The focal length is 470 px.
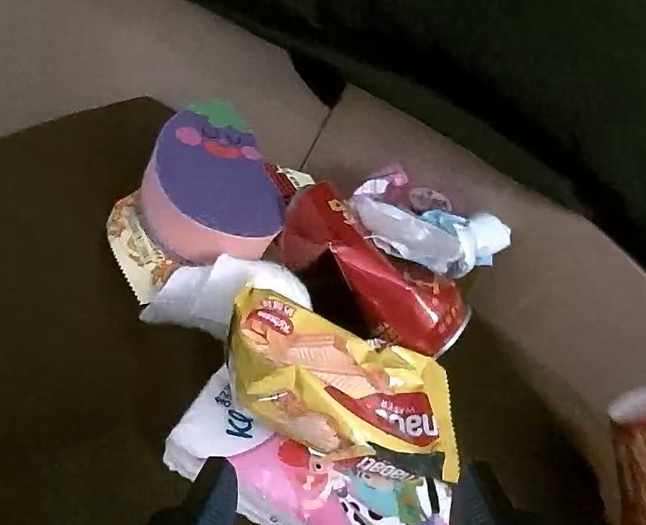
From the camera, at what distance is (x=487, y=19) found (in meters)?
0.241

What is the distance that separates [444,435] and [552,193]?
0.192 meters

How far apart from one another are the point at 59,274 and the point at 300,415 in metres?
0.130

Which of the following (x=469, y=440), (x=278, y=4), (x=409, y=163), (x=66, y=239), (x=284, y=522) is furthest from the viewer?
(x=409, y=163)

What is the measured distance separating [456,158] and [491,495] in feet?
0.853

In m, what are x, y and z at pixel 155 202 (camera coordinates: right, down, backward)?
(-0.076, -0.029, -0.203)

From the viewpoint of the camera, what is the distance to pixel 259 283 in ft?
0.651

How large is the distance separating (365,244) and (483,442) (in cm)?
13.0

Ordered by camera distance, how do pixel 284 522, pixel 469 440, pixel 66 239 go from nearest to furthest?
pixel 284 522 → pixel 66 239 → pixel 469 440

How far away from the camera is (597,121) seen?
0.795 ft

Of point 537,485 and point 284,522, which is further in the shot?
point 537,485

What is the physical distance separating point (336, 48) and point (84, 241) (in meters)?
0.195

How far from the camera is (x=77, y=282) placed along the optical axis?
0.629ft

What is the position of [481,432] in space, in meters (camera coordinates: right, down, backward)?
(0.091, 0.095, -0.242)

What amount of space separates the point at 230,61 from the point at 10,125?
1.087ft

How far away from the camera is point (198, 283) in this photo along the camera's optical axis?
0.198 metres

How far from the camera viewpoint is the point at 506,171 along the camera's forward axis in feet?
0.945

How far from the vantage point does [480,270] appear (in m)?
0.336

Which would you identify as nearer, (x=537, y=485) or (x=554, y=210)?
(x=537, y=485)

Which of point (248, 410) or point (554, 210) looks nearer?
point (248, 410)

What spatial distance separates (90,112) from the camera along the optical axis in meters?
0.310

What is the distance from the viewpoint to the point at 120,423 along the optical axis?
15.3 centimetres

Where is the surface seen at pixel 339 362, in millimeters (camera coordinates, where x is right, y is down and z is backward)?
(6, 36, -167)
